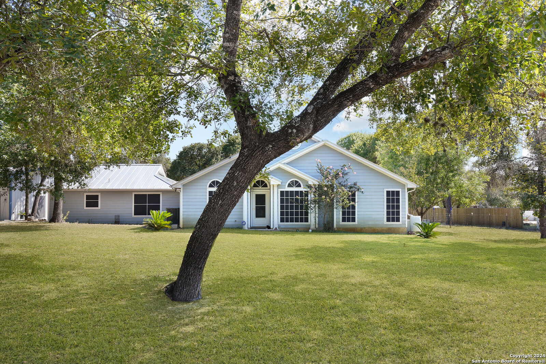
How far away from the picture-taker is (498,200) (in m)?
31.9

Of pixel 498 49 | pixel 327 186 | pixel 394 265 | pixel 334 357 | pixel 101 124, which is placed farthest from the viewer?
pixel 327 186

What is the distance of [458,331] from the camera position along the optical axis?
4.13m

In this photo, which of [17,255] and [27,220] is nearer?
[17,255]

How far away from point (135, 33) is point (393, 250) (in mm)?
9161

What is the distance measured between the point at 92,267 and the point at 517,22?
31.2ft

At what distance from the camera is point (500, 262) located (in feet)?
28.7

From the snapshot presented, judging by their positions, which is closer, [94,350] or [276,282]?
[94,350]

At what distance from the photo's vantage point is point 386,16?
210 inches

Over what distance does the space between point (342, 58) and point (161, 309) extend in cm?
533

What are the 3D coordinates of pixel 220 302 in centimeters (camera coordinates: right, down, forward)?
(-81, 184, 520)

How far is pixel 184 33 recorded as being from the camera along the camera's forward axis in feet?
16.2

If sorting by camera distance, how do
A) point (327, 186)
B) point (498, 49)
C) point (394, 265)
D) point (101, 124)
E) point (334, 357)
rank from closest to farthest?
point (334, 357), point (498, 49), point (101, 124), point (394, 265), point (327, 186)

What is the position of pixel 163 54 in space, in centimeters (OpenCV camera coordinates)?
(-128, -150, 397)

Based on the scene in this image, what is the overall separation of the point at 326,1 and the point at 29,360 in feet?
19.9

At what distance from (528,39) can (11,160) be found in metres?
17.3

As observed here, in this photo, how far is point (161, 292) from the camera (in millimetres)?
5574

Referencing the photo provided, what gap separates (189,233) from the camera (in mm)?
14805

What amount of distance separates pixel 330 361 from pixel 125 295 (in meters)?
3.61

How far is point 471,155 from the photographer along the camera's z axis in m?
11.7

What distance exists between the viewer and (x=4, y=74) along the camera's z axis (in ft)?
19.1

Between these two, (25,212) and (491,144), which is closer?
(491,144)

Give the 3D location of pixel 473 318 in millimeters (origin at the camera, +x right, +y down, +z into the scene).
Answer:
(2692, 1833, 4547)
